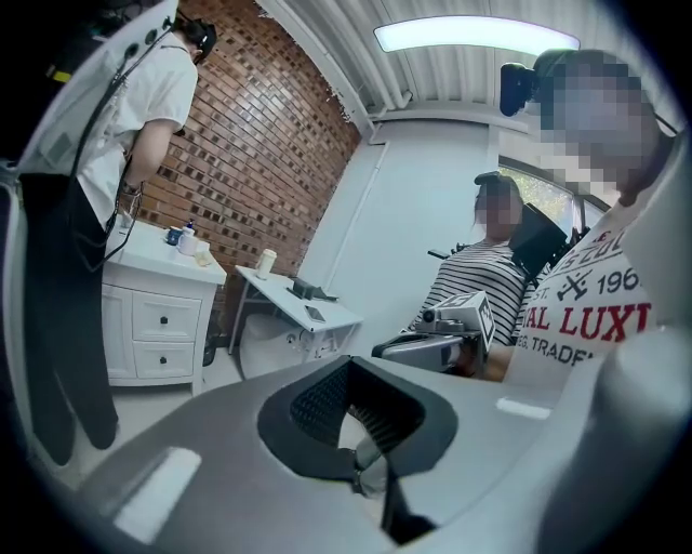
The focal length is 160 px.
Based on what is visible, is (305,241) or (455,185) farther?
(305,241)

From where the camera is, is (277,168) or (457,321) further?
(277,168)

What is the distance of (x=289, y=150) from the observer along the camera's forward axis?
1.289m

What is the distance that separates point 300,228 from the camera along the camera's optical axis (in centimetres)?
170.5

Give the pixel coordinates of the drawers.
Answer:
[163, 317]

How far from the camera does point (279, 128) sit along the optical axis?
3.679 ft

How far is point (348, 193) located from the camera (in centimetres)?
178.8

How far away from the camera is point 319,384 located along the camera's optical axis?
0.232 ft

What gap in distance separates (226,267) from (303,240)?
2.816 feet

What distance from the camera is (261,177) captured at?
118.9 centimetres

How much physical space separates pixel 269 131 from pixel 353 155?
1.208m

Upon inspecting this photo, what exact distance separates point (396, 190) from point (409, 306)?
113.6 centimetres

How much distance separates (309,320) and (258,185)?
48.80 inches

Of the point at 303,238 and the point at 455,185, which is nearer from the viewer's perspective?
the point at 455,185

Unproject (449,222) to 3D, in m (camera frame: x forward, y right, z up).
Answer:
(1.214, 0.852, 0.439)

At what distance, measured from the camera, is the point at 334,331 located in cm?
107.2

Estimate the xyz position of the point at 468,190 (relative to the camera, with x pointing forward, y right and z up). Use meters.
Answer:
(1.175, 1.083, 0.751)

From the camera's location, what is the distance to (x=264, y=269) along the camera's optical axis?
1.073 metres
